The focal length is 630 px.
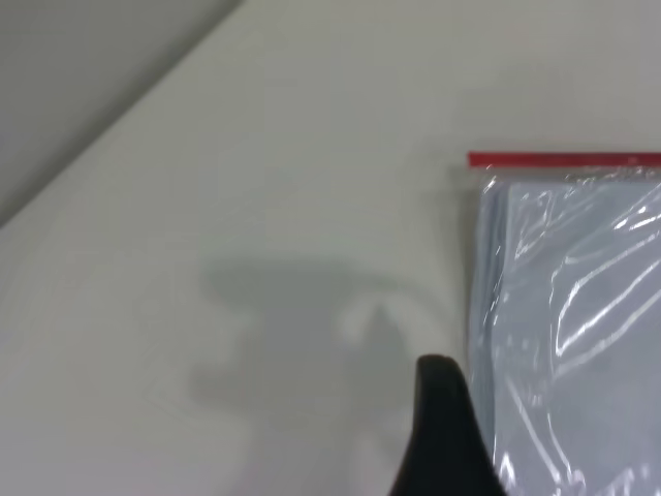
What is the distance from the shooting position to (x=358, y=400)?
1.354 feet

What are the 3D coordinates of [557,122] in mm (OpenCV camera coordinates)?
(151, -91, 437)

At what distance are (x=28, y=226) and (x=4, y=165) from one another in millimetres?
45

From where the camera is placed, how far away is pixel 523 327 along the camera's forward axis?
0.413m

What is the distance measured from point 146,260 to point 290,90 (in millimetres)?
152

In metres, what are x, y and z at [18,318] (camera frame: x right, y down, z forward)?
(-0.210, 0.042, 0.419)

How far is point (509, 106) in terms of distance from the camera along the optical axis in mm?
437

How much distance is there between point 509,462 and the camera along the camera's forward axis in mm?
410

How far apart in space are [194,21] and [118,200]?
0.144 m

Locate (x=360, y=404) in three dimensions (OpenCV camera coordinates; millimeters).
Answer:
(15, 97, 413)

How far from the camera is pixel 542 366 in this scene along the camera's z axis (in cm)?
41.2

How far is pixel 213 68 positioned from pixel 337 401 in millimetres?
241

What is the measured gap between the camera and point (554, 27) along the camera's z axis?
44.4cm

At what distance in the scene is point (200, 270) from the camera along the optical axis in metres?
0.422

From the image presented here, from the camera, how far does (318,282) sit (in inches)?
16.50

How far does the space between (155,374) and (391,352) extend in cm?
15.4

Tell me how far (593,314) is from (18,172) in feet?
1.309

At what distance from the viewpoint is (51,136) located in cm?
44.4
